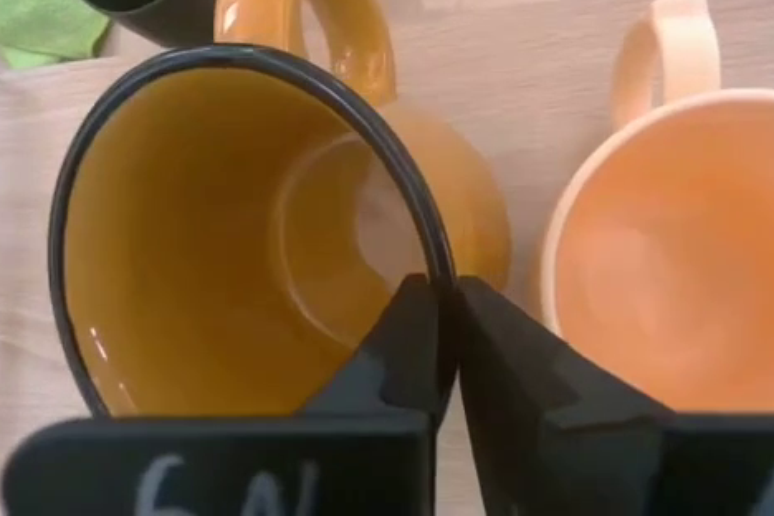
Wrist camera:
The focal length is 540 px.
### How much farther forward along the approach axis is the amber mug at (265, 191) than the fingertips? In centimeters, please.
About 5.5 cm.

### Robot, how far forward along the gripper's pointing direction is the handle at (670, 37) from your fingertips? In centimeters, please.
About 4.3 cm.

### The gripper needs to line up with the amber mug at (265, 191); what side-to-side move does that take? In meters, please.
Left by 0.045 m.

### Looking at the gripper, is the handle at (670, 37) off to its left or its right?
Right.

